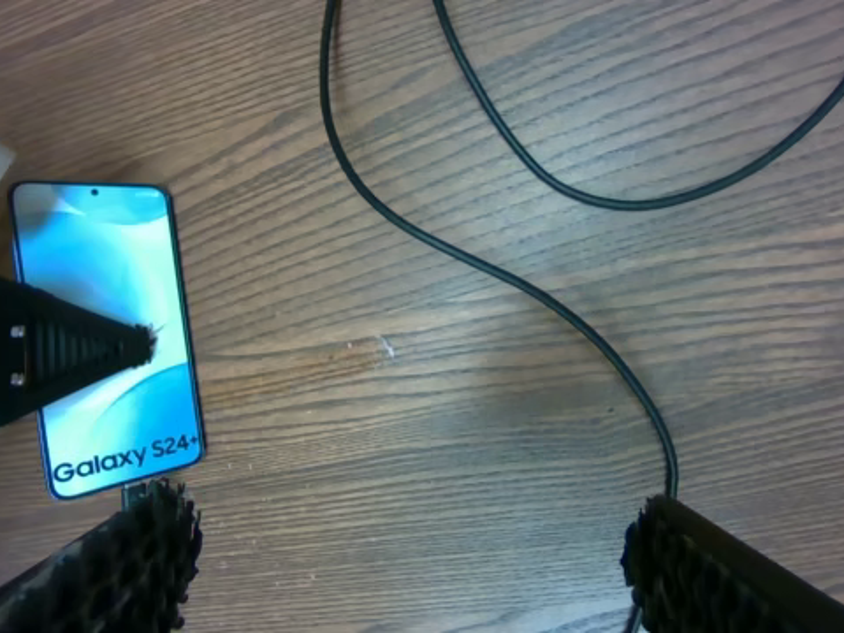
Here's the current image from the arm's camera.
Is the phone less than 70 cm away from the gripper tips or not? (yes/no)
yes
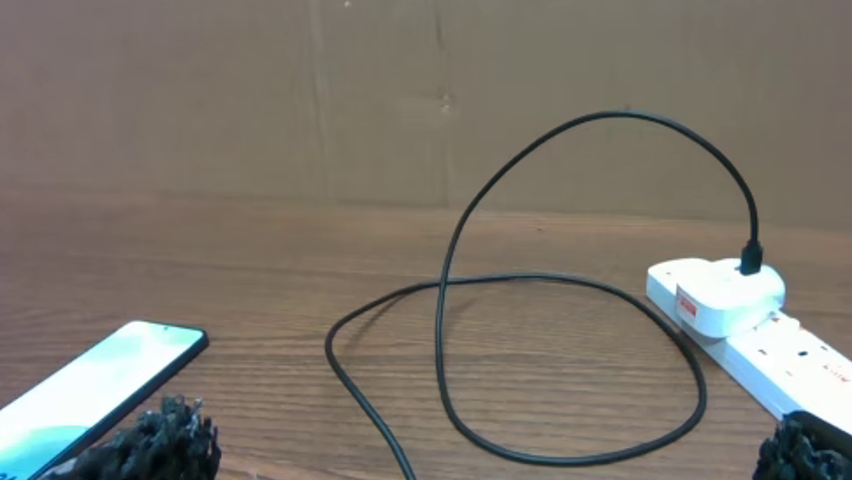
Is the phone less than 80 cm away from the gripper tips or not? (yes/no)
yes
